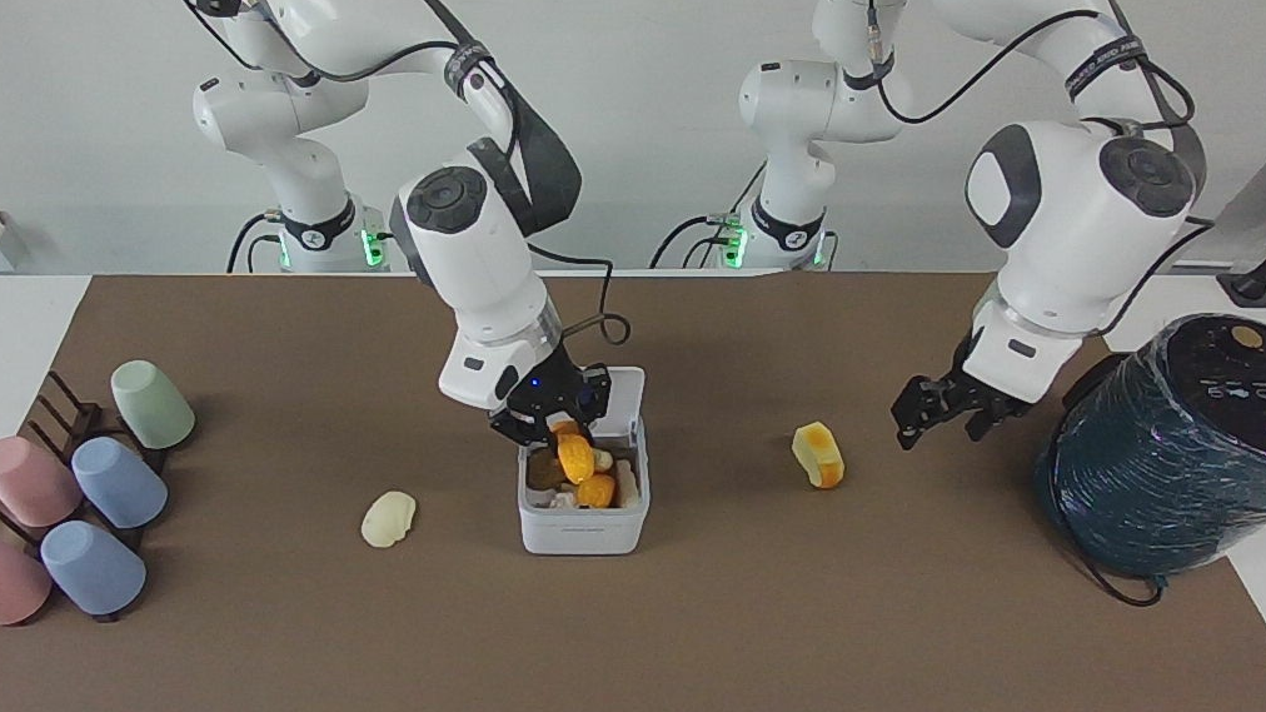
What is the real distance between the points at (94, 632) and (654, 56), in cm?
144.9
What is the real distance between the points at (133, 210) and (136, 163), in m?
0.15
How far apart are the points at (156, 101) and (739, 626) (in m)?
1.60
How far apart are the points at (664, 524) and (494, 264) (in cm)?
47.6
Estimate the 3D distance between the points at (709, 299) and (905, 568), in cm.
50.0
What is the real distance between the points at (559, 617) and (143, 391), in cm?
58.2
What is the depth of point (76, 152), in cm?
173.4
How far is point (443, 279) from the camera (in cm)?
63.7
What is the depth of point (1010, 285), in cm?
63.0
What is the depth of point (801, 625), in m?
0.91
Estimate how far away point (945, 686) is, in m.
0.87
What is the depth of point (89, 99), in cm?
162.9
